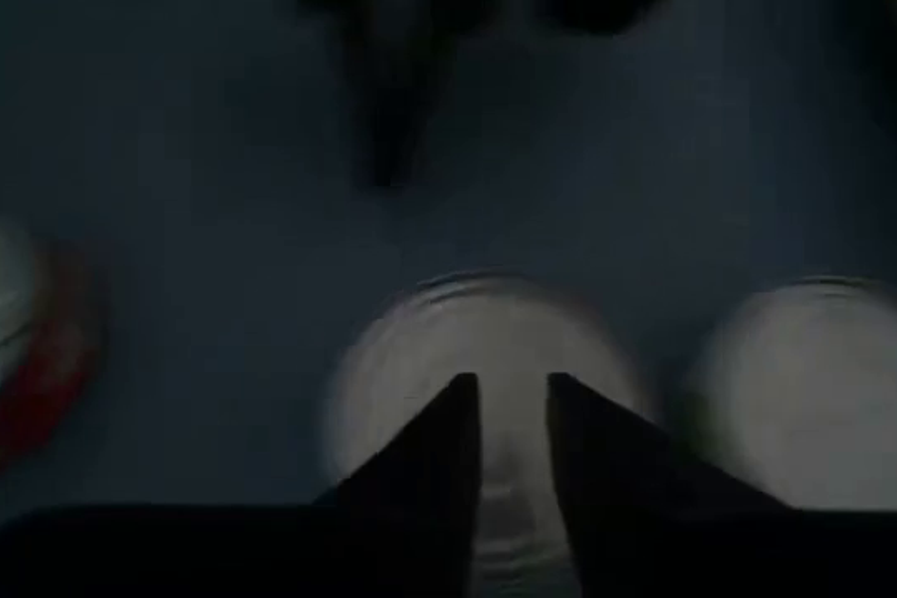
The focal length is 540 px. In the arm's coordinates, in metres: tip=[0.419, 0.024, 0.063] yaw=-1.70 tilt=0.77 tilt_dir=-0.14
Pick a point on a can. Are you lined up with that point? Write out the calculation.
Can: at (12, 309)
Going straight down, the gripper lands at: (491, 447)
Gap right in the picture ≈ -0.137 m
Gap up in the picture ≈ 0.032 m
Picture right, in the arm's axes = (cos(yaw), sin(yaw)) = (cos(-1.70), sin(-1.70)) = (-0.129, -0.992)
Picture up, in the arm's axes = (-sin(yaw), cos(yaw)) = (0.992, -0.129)
Move = gap right * picture right + gap up * picture up = -0.137 * (-0.129, -0.992) + 0.032 * (0.992, -0.129) = (0.049, 0.132) m
Goal = tip + move = (0.419, 0.024) + (0.049, 0.132) = (0.468, 0.156) m
Length of the move = sqrt(0.049^2 + 0.132^2) = 0.141 m
Lined up (within 0.02 m)? 0.141 >= 0.02, so no
